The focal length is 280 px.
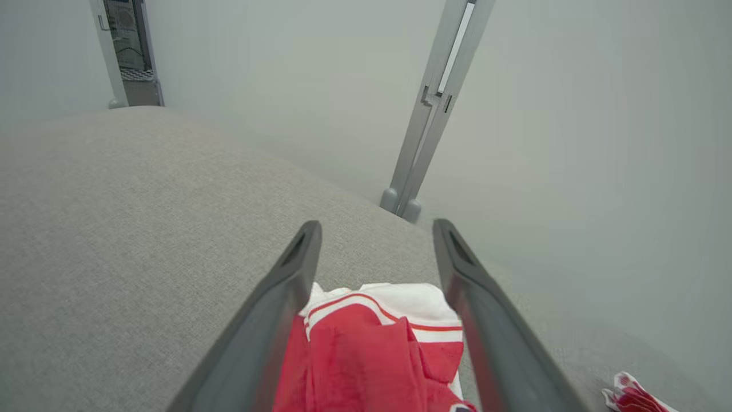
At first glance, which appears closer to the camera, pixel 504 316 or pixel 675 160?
pixel 504 316

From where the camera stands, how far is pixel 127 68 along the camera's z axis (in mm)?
1587

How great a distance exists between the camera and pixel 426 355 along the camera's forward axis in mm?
216

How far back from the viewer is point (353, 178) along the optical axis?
78.4cm

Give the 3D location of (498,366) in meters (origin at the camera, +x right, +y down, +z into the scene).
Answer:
(0.028, 0.034, 0.059)

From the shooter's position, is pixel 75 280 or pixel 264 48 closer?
pixel 75 280

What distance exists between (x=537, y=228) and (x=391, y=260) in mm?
422

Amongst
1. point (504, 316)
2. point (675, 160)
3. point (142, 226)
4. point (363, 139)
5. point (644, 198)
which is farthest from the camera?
point (363, 139)

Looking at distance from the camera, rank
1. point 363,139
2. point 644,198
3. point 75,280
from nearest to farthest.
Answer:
point 75,280 < point 644,198 < point 363,139

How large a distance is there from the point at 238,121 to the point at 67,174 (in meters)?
0.603

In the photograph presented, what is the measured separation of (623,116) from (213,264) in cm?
64.0

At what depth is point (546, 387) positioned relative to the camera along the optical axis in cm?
5.3

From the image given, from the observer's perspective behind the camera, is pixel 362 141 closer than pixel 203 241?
No

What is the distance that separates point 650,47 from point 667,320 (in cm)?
54.1

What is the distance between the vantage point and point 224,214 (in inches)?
13.48

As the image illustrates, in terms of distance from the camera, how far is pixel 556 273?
24.56 inches

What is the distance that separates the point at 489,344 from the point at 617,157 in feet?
1.961

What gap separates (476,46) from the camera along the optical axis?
20.06 inches

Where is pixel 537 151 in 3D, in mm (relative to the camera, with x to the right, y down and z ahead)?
(332, -102, 536)

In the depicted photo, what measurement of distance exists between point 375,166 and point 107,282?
22.65 inches

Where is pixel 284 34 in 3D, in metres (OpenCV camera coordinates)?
(-0.196, -0.417, 0.683)

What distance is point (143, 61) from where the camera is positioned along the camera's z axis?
1.593 m

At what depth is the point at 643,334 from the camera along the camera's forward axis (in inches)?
23.09
